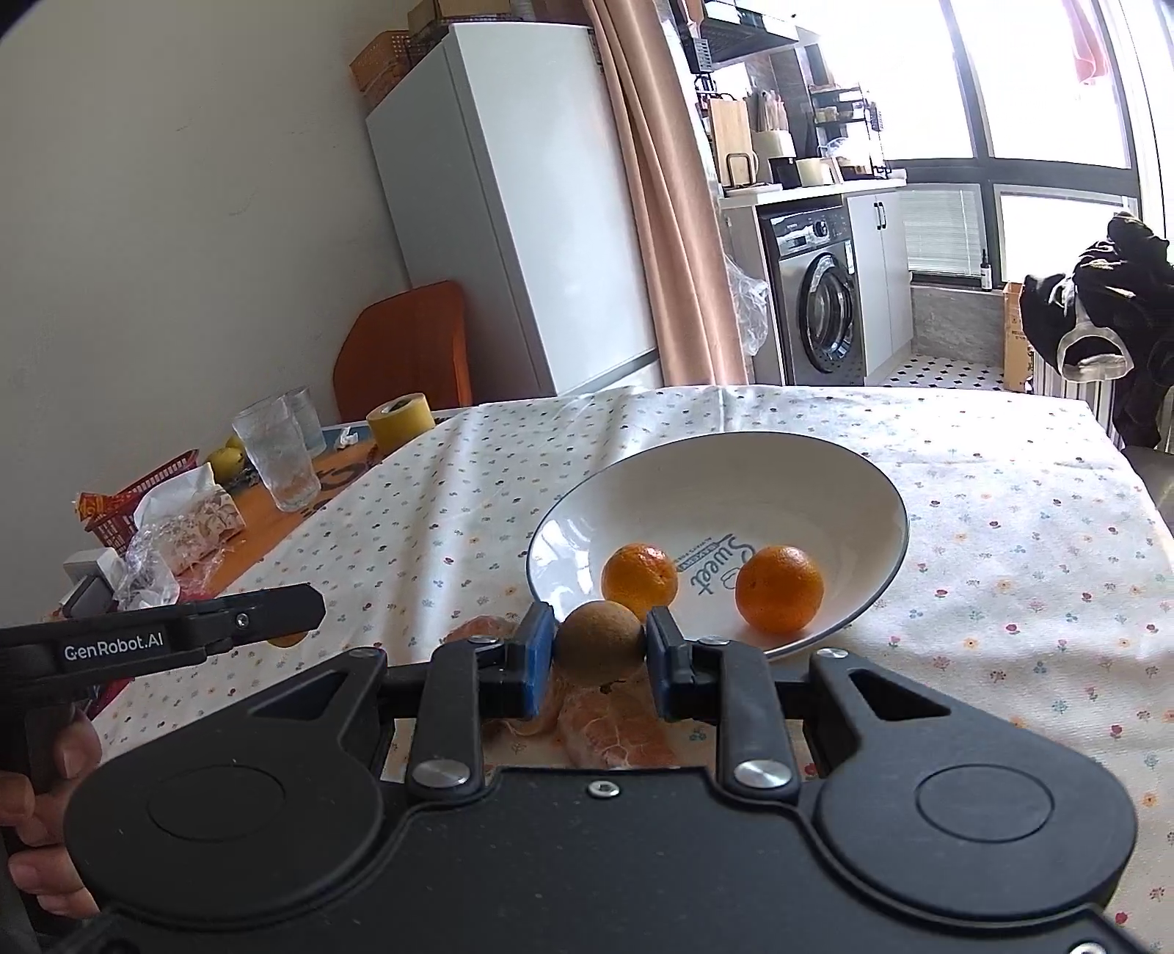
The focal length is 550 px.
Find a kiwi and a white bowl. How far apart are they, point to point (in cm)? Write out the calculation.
Kiwi: at (600, 641), depth ≈ 12.4 cm
White bowl: at (866, 481), depth ≈ 29.1 cm
Difference in the image plane ≈ 15.8 cm
Depth difference = 29.1 - 12.4 = 16.7 cm
Straight-line distance = √(difference in the image plane² + depth difference²) = √(15.8² + 16.7²) = 23.0 cm
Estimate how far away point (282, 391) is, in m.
1.230
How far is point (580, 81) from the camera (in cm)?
100.2
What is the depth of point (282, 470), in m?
0.542
